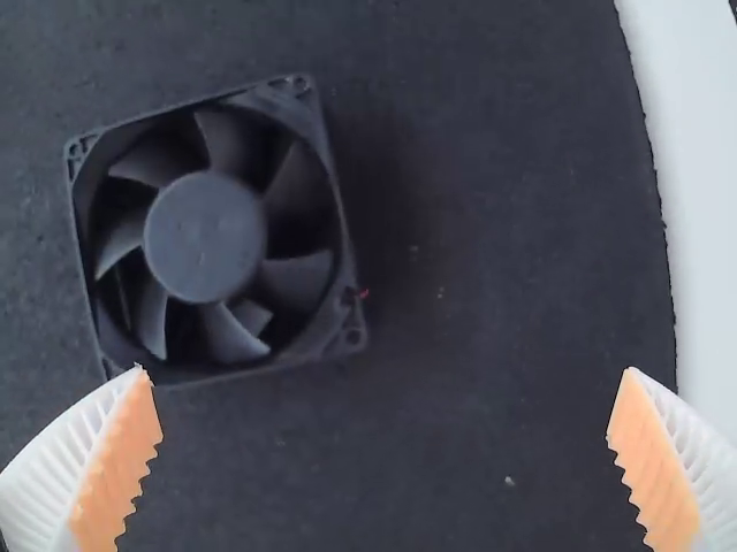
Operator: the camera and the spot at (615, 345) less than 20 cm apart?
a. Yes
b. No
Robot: b. No
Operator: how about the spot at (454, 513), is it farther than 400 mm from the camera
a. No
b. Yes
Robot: a. No
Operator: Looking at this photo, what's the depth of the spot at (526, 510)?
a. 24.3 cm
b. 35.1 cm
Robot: a. 24.3 cm
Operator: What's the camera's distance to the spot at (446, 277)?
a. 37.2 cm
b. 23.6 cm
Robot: b. 23.6 cm
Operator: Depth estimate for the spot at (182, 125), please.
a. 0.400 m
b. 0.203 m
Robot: b. 0.203 m
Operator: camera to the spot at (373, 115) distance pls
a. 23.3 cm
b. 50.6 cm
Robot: a. 23.3 cm
